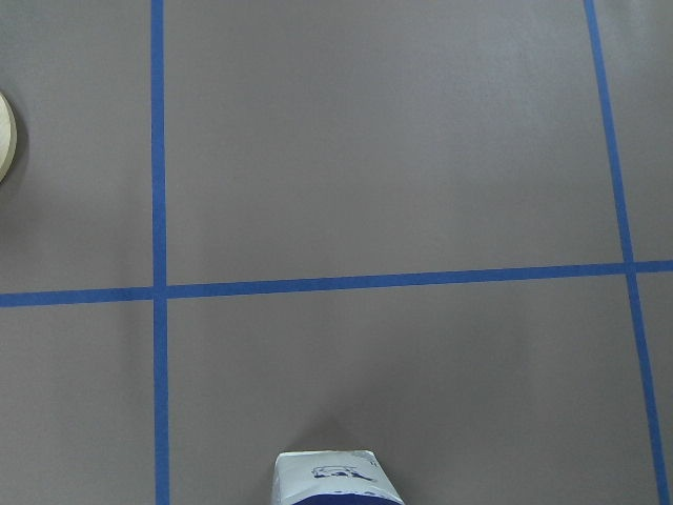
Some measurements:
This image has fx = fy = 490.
Operator: Let me know how far beyond point x=78, y=334 point x=554, y=251 sits along the viewing direction. Measure in cm. Tell me briefly.
Robot: by 5.9 cm
Operator: In this picture, how far from the camera is point x=329, y=234? Measure in cm. Answer in a sentence.
Robot: Point x=329, y=234 sits about 40.6 cm away.
Operator: Give me the range from the camera to point x=58, y=330. Measure in cm. Tell me briefly.
Robot: Approximately 36.8 cm.
Operator: Depth estimate for point x=372, y=116, please. Measure in cm. Tell me briefly.
Robot: Roughly 42.6 cm.
